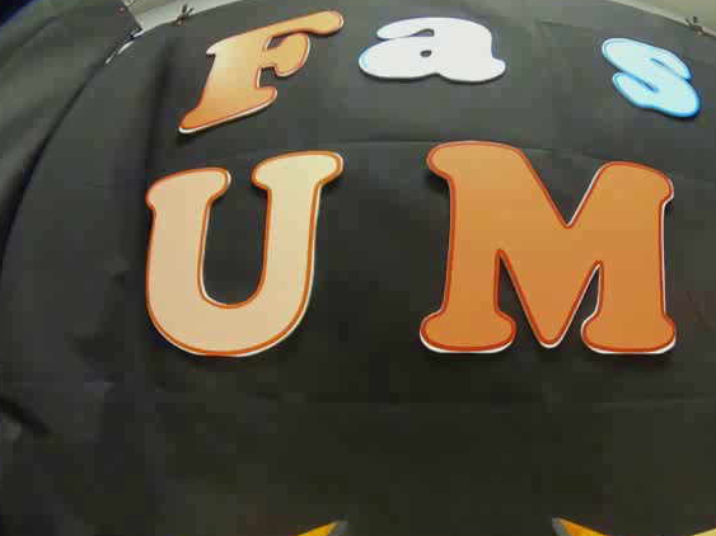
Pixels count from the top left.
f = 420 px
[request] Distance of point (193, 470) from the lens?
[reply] It's 20.4 inches away.
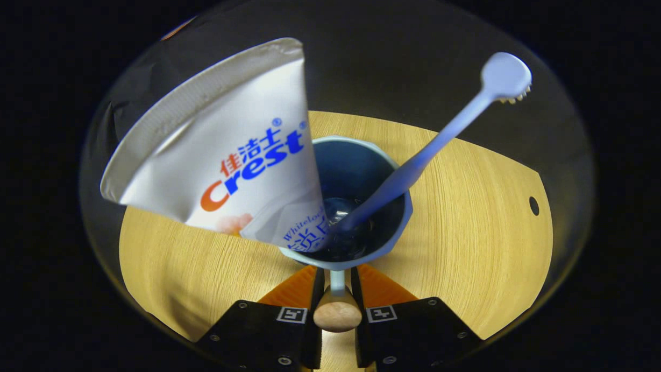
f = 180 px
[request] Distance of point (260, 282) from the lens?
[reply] It's 7.3 inches away.
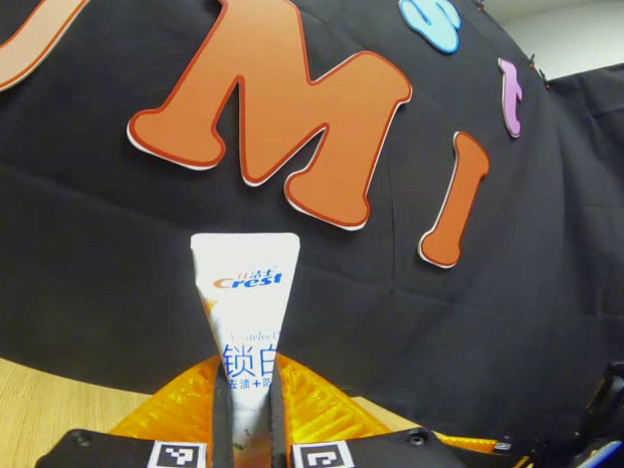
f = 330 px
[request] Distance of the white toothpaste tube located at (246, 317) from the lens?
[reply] It's 4.7 inches away.
